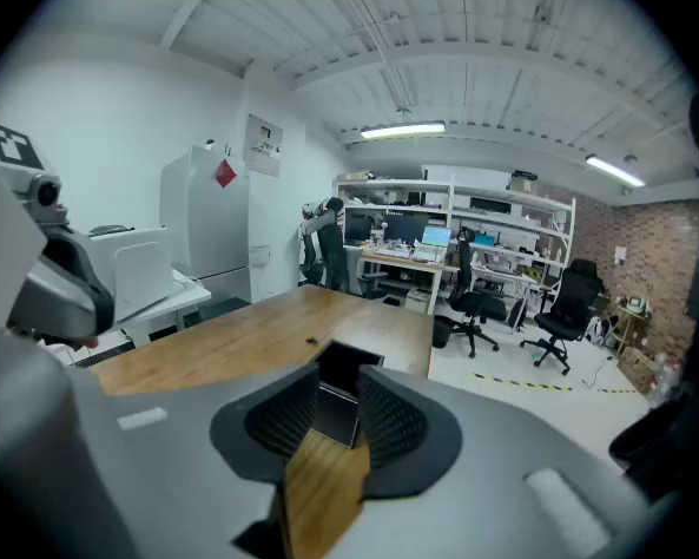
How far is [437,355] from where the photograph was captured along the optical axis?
1.509 m

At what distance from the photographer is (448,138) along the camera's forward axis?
2445mm

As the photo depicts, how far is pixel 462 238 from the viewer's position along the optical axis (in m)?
1.650

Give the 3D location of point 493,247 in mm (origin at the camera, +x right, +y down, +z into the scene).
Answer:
(2103, -466, 2180)

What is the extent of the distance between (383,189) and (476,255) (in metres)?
1.954

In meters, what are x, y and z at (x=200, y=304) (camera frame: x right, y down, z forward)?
(-1.059, 0.186, 1.039)

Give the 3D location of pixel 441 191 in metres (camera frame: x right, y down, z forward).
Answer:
(1.584, -1.498, 2.679)

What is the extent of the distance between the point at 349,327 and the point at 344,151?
12.303 ft

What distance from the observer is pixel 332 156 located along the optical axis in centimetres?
279.9

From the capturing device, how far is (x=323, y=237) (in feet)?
4.729

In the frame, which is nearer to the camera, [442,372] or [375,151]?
[442,372]

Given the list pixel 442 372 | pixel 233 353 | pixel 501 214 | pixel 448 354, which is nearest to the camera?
pixel 233 353

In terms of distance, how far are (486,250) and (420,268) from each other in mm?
1363

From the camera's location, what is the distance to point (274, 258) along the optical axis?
201.9cm

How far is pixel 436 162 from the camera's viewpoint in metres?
2.826

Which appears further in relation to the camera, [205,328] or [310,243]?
[310,243]

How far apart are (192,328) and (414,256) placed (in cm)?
215.7

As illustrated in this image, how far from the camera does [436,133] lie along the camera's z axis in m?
2.264

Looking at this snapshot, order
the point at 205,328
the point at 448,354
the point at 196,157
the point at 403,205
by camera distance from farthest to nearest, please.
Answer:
1. the point at 403,205
2. the point at 448,354
3. the point at 196,157
4. the point at 205,328

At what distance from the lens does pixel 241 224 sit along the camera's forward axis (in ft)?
3.945

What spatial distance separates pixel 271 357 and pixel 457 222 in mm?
4447

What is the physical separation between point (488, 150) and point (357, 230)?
2.800m

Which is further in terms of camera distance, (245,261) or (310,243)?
(310,243)
